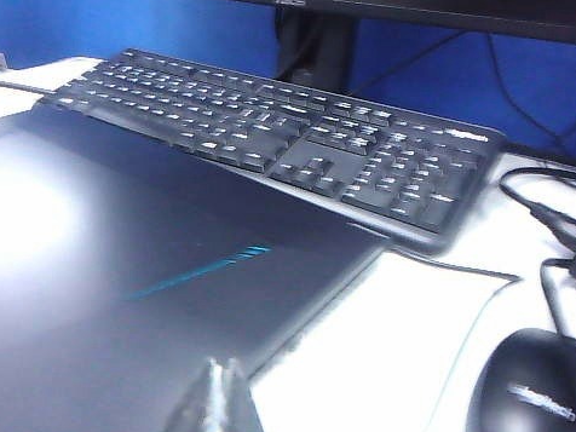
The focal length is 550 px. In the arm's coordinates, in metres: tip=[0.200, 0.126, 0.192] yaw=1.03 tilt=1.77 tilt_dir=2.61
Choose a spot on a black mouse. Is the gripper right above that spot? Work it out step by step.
Black mouse: pixel (537, 397)
Going straight down, the gripper lands: below the picture
Gap right in the picture: about 0.118 m
Gap up in the picture: about 0.097 m
Picture right, in the arm's axes = (cos(yaw), sin(yaw)) = (cos(1.03), sin(1.03)) = (0.515, 0.857)
Picture up, in the arm's axes = (-sin(yaw), cos(yaw)) = (-0.857, 0.515)
Move = gap right * picture right + gap up * picture up = 0.118 * (0.515, 0.857) + 0.097 * (-0.857, 0.515) = (-0.022, 0.151) m
Target = tip + move = (0.200, 0.126) + (-0.022, 0.151) = (0.178, 0.277) m
Length of the move = sqrt((-0.022)^2 + 0.151^2) = 0.153 m
Lined up (within 0.02 m)? 0.153 >= 0.02, so no
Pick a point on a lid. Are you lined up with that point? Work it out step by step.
Lid: pixel (97, 277)
Going straight down, the gripper lands: below the picture
Gap right in the picture: about -0.080 m
Gap up in the picture: about 0.168 m
Picture right, in the arm's axes = (cos(yaw), sin(yaw)) = (cos(1.03), sin(1.03)) = (0.515, 0.857)
Picture up, in the arm's axes = (-sin(yaw), cos(yaw)) = (-0.857, 0.515)
Move = gap right * picture right + gap up * picture up = -0.080 * (0.515, 0.857) + 0.168 * (-0.857, 0.515) = (-0.185, 0.018) m
Target = tip + move = (0.200, 0.126) + (-0.185, 0.018) = (0.015, 0.144) m
Length of the move = sqrt((-0.185)^2 + 0.018^2) = 0.186 m
Lined up (within 0.02 m)? 0.186 >= 0.02, so no
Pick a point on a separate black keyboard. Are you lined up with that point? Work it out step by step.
Separate black keyboard: pixel (277, 132)
Going straight down, the gripper lands: below the picture
Gap right in the picture: about 0.011 m
Gap up in the picture: about 0.381 m
Picture right, in the arm's axes = (cos(yaw), sin(yaw)) = (cos(1.03), sin(1.03)) = (0.515, 0.857)
Picture up, in the arm's axes = (-sin(yaw), cos(yaw)) = (-0.857, 0.515)
Move = gap right * picture right + gap up * picture up = 0.011 * (0.515, 0.857) + 0.381 * (-0.857, 0.515) = (-0.321, 0.206) m
Target = tip + move = (0.200, 0.126) + (-0.321, 0.206) = (-0.121, 0.332) m
Length of the move = sqrt((-0.321)^2 + 0.206^2) = 0.381 m
Lined up (within 0.02 m)? 0.381 >= 0.02, so no
